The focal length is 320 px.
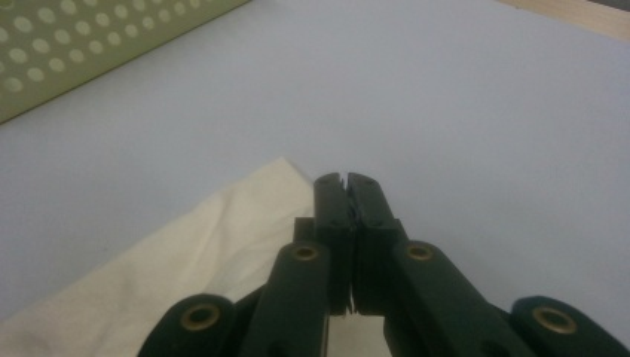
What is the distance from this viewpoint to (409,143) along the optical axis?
200 millimetres

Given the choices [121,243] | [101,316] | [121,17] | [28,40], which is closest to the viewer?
[101,316]

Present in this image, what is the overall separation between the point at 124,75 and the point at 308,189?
19.5 cm

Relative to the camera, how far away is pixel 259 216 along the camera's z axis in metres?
0.176

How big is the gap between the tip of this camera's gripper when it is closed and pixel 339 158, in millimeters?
86

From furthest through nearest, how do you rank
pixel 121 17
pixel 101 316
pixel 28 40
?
pixel 121 17 → pixel 28 40 → pixel 101 316

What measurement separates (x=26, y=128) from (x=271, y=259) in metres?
0.214

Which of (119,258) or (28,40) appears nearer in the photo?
(119,258)

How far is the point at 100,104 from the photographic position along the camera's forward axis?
24.2 cm

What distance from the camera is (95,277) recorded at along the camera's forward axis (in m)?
0.162

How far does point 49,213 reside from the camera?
0.612 ft

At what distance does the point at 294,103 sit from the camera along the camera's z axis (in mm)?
229

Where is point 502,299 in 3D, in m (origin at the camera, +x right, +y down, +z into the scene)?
(0.084, 0.054, 0.143)

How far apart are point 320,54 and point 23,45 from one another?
20.8 centimetres

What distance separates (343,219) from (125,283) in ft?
0.434

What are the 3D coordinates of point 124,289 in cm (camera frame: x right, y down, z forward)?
(-9.3, 5.4, 15.7)

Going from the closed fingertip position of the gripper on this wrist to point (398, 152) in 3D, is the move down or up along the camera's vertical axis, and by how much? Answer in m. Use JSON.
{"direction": "up", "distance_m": 0.022}

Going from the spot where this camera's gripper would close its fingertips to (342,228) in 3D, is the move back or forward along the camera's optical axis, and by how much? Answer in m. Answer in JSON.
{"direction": "back", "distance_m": 0.031}

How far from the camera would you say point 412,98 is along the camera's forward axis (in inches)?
8.79

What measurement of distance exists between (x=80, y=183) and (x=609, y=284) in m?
0.285

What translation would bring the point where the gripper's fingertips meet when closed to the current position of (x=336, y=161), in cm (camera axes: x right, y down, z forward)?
(0.5, -1.7, 8.3)

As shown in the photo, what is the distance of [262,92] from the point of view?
0.237 metres

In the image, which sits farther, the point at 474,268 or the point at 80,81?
the point at 80,81

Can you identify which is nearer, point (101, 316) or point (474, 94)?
point (101, 316)

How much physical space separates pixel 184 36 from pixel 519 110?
0.278m

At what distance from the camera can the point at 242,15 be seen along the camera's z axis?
0.306m

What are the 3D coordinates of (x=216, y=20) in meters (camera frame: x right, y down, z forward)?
(-0.093, -0.150, 0.304)
